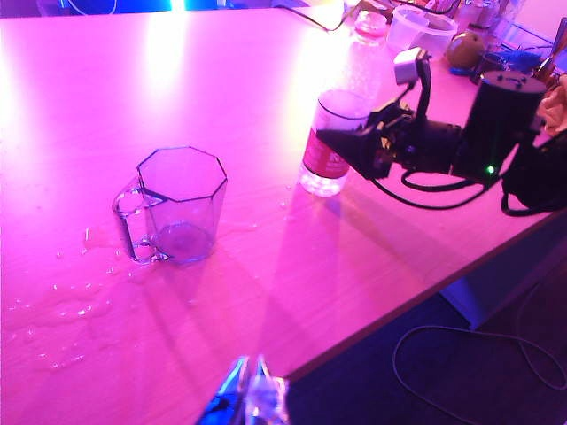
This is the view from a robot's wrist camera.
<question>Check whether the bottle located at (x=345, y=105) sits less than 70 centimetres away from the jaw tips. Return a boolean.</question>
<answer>true</answer>
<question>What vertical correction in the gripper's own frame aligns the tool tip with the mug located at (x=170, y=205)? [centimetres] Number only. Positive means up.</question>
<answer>-8.8</answer>
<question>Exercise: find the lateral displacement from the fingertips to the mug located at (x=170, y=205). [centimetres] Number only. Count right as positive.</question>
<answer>-10.0</answer>
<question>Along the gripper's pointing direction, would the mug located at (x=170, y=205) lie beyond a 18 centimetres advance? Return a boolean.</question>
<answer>true</answer>
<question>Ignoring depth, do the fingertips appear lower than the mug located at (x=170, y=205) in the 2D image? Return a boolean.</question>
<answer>true</answer>
